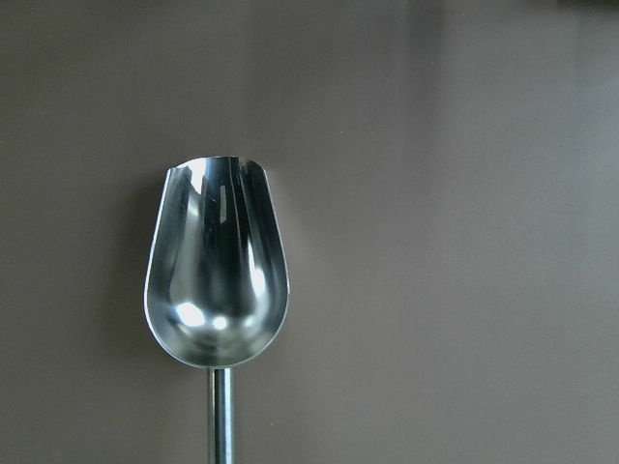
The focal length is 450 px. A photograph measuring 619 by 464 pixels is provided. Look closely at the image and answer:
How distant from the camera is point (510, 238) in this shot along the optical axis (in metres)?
0.33

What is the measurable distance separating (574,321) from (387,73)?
0.753 ft

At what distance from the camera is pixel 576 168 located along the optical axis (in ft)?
1.07

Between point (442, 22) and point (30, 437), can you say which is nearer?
point (442, 22)

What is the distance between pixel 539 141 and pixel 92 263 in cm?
34.4

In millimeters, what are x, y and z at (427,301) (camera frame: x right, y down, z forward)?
(87, 53, 334)

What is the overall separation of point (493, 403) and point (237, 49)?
0.33 meters

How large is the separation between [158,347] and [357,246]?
0.17 m

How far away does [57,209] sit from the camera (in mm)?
338

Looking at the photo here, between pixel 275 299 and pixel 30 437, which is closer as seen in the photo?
pixel 275 299

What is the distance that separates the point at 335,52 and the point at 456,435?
0.984ft

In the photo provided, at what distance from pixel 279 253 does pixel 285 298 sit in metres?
0.03

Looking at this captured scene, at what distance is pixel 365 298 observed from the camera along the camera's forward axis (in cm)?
33.5

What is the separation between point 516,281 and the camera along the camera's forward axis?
33.1 cm

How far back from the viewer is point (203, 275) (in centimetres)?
31.7

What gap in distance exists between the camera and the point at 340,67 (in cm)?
32.7

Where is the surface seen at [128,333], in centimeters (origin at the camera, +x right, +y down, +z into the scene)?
(-13.9, 7.9, 34.1)

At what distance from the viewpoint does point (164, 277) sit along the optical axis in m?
0.32

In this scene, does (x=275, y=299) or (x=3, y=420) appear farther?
(x=3, y=420)

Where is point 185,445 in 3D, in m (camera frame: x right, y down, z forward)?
(-0.097, 0.166, 0.344)

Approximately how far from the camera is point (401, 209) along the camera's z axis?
1.085 ft
